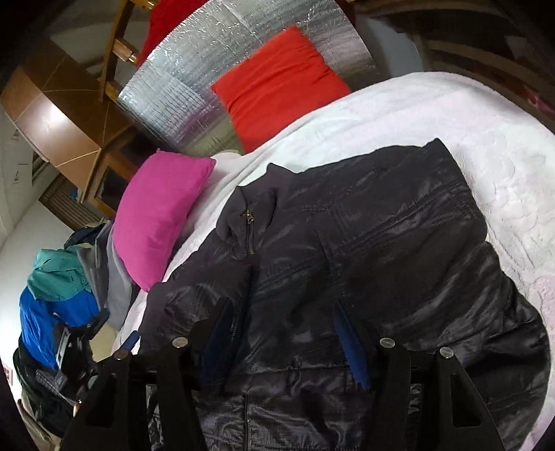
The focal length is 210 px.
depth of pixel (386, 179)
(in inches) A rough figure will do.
8 in

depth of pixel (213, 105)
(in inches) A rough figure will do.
29 in

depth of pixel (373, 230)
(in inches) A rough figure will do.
7 in

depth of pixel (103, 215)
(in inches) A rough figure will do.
35 in

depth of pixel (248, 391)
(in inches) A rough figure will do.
7 in

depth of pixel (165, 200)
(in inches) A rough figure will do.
17 in

